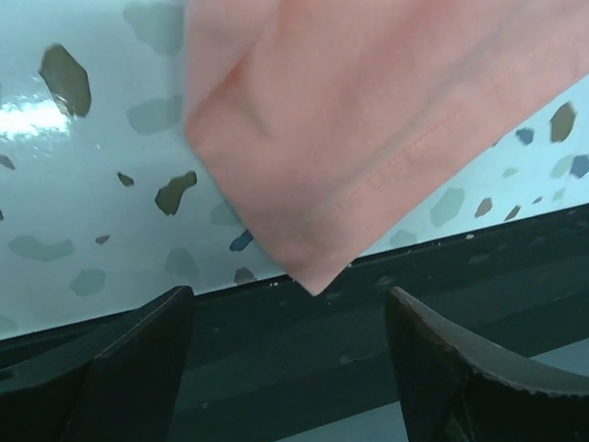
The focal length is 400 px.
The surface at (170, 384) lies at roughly 121 mm from the camera.
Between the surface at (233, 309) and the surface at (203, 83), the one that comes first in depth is the surface at (203, 83).
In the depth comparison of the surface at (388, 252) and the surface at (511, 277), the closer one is the surface at (388, 252).
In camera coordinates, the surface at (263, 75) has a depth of 135 mm.
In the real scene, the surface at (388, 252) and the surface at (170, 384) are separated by 112 mm, point to point.
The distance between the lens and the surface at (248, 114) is 140 mm.
